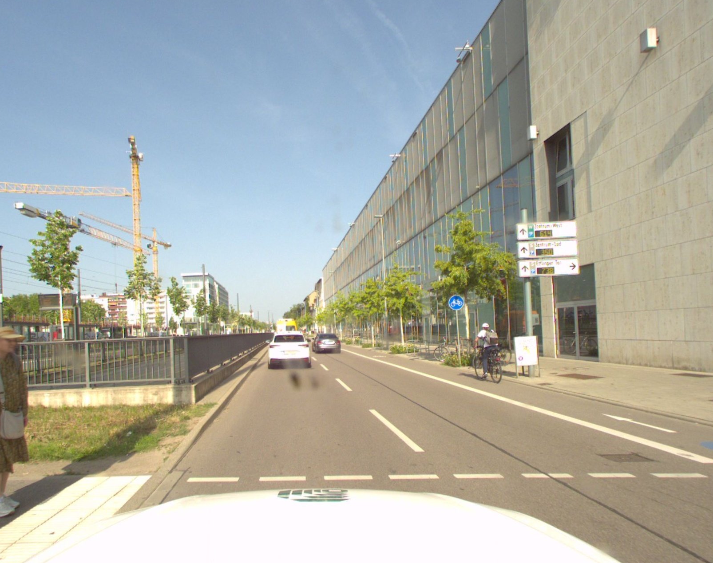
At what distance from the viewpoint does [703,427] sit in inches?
292

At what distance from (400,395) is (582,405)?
153 inches

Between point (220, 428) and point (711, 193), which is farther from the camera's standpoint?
point (711, 193)

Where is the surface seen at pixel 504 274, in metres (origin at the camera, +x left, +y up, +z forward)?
(-5.63, 0.20, 17.79)

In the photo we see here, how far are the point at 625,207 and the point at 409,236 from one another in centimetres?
2450

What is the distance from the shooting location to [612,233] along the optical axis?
16.0 m

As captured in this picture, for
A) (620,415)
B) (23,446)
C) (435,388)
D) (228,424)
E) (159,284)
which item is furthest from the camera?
(159,284)

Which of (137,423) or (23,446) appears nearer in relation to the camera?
(23,446)

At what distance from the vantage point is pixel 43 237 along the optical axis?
16208 mm

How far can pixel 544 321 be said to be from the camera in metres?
19.6

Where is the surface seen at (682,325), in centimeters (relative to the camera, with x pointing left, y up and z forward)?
(-911, -133, 1335)

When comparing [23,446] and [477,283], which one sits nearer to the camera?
[23,446]

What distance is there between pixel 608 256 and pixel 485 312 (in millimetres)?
10001

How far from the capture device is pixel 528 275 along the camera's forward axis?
548 inches

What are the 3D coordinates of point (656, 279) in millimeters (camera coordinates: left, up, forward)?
(-8870, -45, 14208)

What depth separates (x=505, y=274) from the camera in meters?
19.9

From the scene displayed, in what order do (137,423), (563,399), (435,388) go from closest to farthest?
(137,423) < (563,399) < (435,388)

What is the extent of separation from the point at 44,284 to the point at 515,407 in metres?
17.5

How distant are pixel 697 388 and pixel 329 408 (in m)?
8.34

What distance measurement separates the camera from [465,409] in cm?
890

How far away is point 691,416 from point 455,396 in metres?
4.28

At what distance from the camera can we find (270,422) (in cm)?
743

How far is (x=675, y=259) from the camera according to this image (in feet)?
44.7
